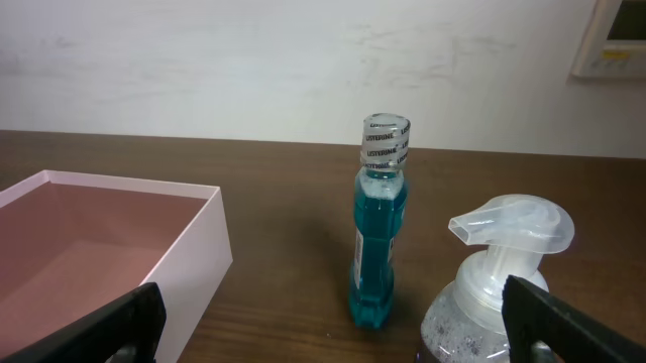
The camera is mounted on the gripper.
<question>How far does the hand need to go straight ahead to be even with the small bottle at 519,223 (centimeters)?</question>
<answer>The forward offset of the small bottle at 519,223 from the gripper's fingertips along the gripper's pointing direction is 4.7 centimeters.</answer>
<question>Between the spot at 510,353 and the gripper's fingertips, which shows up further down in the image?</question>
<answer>The spot at 510,353 is further down in the image.</answer>
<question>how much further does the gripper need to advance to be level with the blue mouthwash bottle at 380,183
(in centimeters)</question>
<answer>The along-axis distance from the fingertips to the blue mouthwash bottle at 380,183 works out to 12.5 centimeters.</answer>
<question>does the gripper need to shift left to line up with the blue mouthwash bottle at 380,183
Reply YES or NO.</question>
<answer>NO</answer>
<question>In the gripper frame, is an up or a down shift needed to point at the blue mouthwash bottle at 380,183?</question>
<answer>To aim directly at the blue mouthwash bottle at 380,183, the end effector must shift, in its own frame, down.</answer>
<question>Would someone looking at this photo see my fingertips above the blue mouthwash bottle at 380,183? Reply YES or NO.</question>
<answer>NO.</answer>
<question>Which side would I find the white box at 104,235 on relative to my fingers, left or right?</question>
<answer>The white box at 104,235 is positioned to the gripper's left.</answer>
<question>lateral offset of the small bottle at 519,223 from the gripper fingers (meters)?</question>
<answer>The lateral move that lines the hand up with the small bottle at 519,223 is 0.085 meters to the right.</answer>
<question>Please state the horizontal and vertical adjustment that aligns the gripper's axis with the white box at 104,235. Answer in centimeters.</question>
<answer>To line the gripper up with the white box at 104,235 in its own frame, it should move 24.3 centimeters to the left and 13.6 centimeters down.</answer>
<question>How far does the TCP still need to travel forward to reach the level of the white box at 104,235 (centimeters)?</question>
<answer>Along where the gripper points, the separation between its tips and the white box at 104,235 is 23.2 centimeters.</answer>
